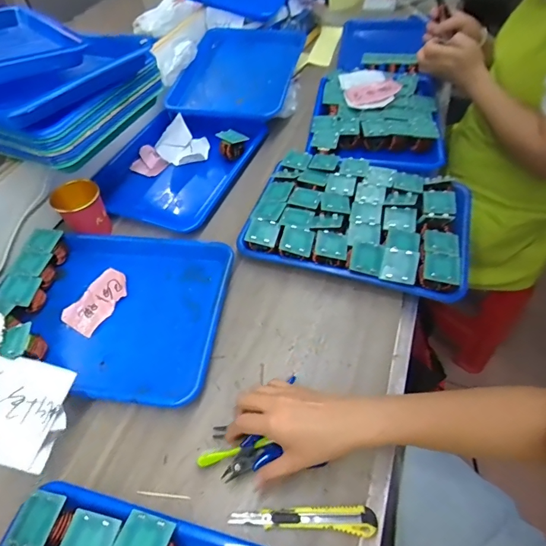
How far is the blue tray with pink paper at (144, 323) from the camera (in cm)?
53.3
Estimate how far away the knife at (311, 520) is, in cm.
37.4
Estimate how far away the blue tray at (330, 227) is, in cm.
59.9
